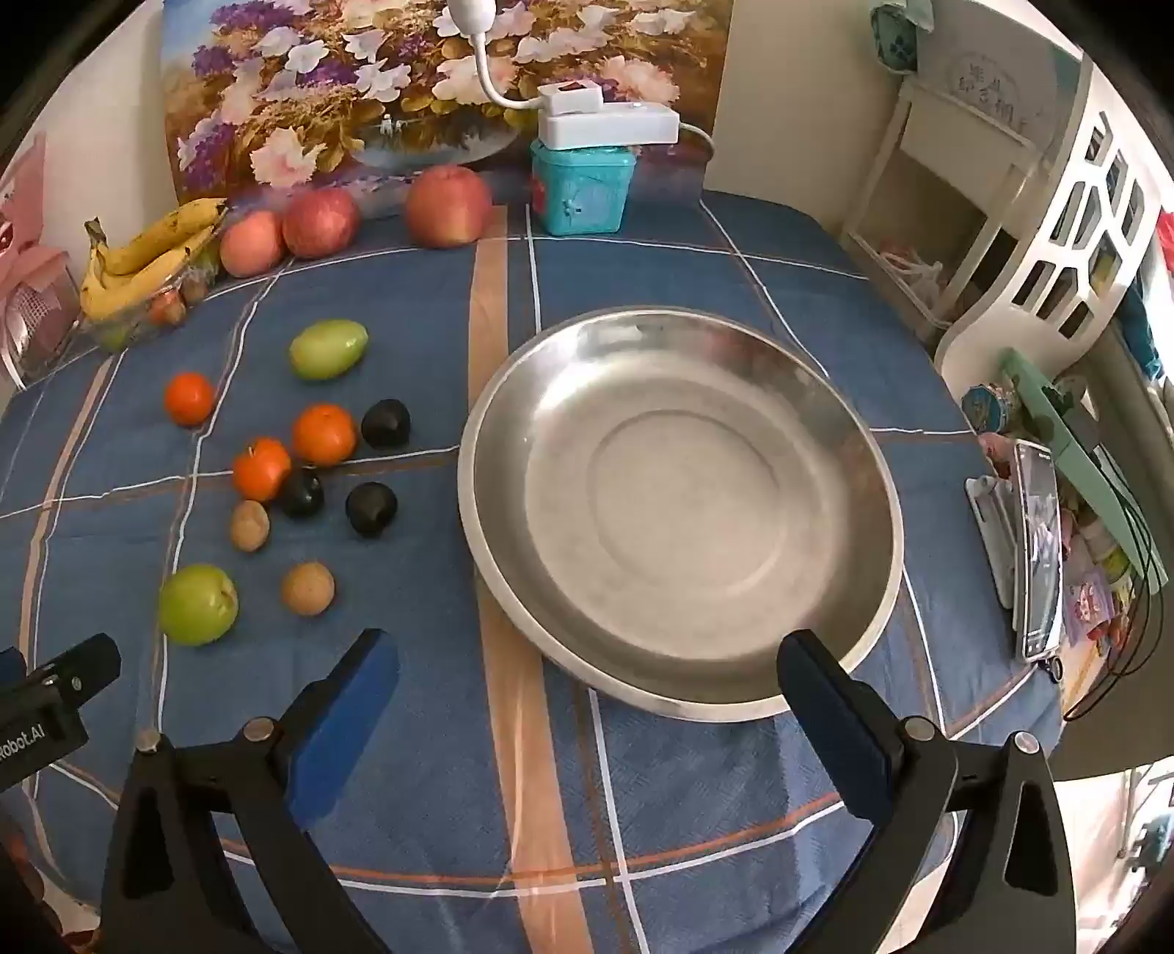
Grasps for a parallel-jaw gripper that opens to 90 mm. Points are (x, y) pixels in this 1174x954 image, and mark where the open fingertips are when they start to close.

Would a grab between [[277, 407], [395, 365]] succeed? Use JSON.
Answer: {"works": false, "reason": "misses"}

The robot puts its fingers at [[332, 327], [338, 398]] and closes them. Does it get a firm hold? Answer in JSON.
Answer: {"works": true}

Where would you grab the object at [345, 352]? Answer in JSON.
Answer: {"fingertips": [[279, 386], [392, 346]]}

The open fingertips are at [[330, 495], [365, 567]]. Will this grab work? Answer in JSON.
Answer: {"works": false, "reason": "slips"}

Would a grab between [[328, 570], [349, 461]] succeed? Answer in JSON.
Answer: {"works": false, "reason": "slips"}

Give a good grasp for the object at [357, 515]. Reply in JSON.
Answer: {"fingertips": [[336, 539], [412, 484]]}

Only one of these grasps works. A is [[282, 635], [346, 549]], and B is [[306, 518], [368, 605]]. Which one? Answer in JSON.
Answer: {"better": "A", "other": "slips"}

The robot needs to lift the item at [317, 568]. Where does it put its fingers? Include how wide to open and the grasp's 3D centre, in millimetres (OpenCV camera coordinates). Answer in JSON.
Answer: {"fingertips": [[291, 635], [340, 552]], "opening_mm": 49, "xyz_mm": [-128, 42, 184]}

